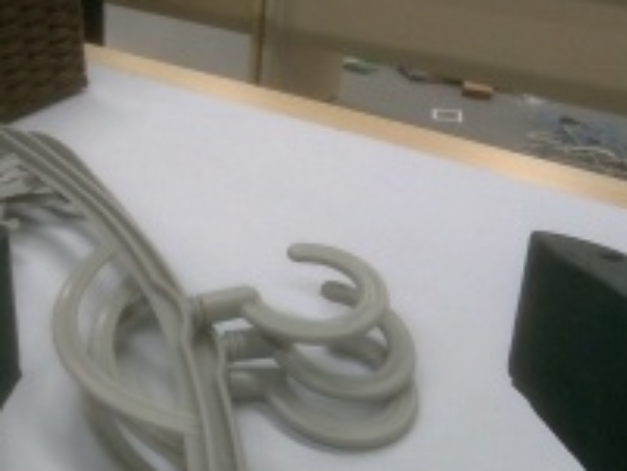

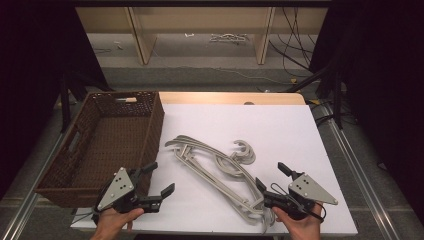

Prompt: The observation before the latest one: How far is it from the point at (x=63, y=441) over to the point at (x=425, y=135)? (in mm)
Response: 402

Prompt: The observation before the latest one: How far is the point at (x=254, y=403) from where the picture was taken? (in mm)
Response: 271

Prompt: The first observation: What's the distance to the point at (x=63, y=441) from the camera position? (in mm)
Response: 240

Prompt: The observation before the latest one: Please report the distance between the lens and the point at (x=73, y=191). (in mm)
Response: 335

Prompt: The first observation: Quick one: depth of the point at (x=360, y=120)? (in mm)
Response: 581

